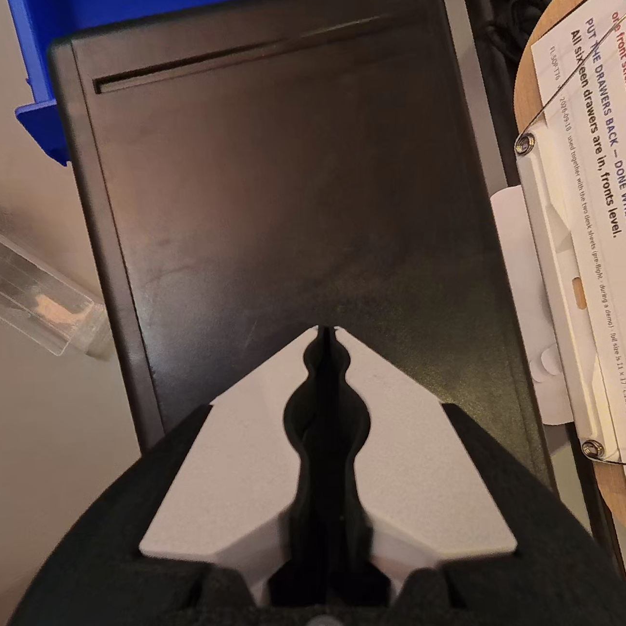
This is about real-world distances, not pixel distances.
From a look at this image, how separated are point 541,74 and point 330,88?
0.529ft

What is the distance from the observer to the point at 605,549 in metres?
0.326

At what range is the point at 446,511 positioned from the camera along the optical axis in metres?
0.064

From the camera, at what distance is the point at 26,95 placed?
41.6 cm

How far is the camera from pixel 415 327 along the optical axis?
0.508ft

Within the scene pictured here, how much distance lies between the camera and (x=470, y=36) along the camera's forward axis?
0.407m

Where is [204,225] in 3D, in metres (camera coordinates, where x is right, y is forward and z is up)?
(-0.042, 0.162, 0.032)

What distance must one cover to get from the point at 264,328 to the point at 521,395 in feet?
0.350

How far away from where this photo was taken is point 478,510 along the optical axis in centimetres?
6.4

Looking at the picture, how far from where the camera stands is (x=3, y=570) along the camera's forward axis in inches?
13.62

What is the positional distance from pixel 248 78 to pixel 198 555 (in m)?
0.172

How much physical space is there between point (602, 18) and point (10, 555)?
59.4cm

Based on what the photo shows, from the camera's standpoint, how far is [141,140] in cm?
16.8

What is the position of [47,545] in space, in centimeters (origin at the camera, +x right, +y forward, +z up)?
(-24.9, 34.8, -22.1)

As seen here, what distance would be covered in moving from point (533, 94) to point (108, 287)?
0.271 metres

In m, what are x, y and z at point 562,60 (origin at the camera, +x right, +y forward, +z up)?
(0.144, 0.244, 0.141)

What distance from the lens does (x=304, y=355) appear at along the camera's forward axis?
114 mm
